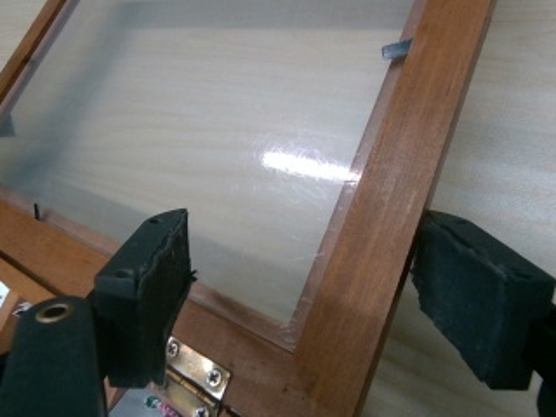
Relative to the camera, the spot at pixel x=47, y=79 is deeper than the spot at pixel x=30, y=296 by 16 centimeters.
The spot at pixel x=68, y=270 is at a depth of 13 centimeters.
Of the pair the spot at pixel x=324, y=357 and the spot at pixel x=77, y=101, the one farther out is the spot at pixel x=77, y=101.
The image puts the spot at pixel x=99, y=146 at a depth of 23 centimeters.
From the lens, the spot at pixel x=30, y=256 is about 15 centimeters away.
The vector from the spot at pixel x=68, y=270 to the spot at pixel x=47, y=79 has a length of 23 centimeters.
